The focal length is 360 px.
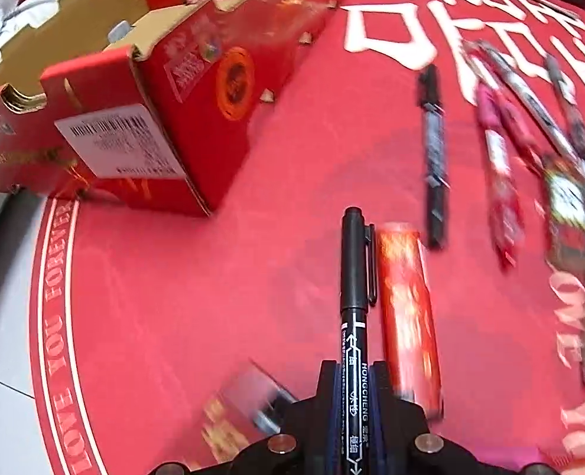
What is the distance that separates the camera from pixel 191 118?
0.433 feet

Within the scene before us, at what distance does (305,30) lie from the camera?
0.737 ft

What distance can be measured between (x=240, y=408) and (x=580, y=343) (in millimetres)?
139

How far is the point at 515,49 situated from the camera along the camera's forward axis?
0.769 ft

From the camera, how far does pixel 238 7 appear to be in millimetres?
136

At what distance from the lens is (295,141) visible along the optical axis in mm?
190

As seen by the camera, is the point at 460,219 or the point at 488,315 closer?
the point at 488,315

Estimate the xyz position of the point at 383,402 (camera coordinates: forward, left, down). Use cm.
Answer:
(8.7, -2.4, 4.4)

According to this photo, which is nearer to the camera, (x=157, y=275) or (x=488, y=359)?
(x=488, y=359)

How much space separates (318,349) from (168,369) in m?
0.062

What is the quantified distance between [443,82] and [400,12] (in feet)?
0.407

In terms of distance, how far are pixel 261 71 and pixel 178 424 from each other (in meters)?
0.170

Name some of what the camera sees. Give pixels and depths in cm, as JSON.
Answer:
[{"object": "red cardboard box", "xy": [197, 87], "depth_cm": 12.9}, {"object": "red rectangular pack", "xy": [409, 317], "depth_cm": 12.2}, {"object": "black marker", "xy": [354, 294], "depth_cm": 13.0}]

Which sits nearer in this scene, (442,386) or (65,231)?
(442,386)

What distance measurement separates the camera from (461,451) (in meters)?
0.063

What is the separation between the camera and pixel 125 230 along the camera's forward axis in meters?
0.176

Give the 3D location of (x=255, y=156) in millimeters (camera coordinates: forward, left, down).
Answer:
(188, 20, -43)

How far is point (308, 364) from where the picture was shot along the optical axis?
0.418ft
